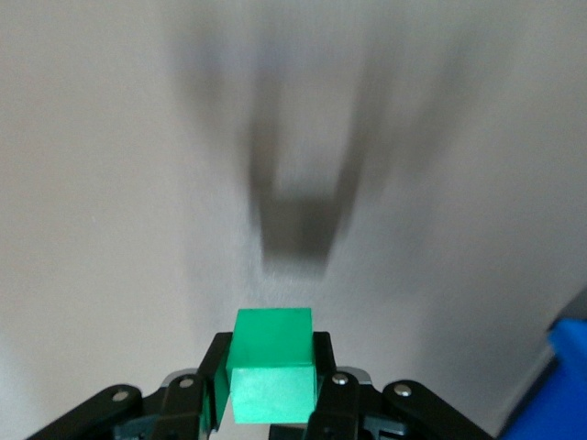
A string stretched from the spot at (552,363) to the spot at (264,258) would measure 8.0 inches.
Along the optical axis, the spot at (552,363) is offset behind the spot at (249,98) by 2.7 inches.
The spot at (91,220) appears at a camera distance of 7.9 inches.
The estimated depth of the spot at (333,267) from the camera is 8.1 inches.
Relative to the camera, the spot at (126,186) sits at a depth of 7.4 inches.
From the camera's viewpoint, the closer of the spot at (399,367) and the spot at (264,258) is the spot at (264,258).
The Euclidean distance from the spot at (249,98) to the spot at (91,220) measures 4.6 inches.
